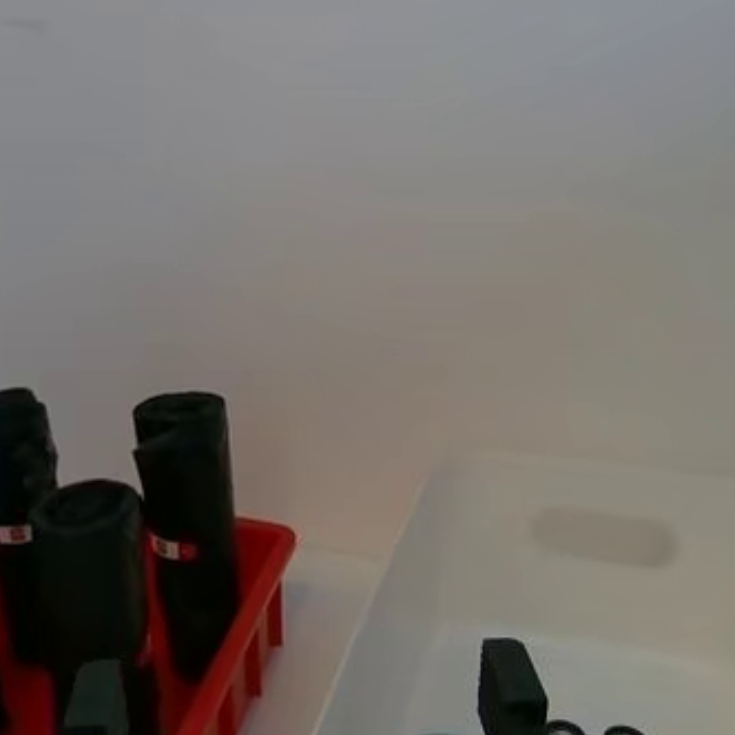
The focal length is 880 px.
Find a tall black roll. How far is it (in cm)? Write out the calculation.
Pixel: (87, 521)
Endpoints: (48, 654), (150, 645)
Apparent size = √((150 - 48)² + (654 - 645)²) = 102 px
True size ≈ 4.1 cm
Depth = focal length · true size / apparent size = 880 · 4.1 / 102 = 35.4 cm
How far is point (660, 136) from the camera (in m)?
0.464
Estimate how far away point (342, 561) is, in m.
0.608
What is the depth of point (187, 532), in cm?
44.3
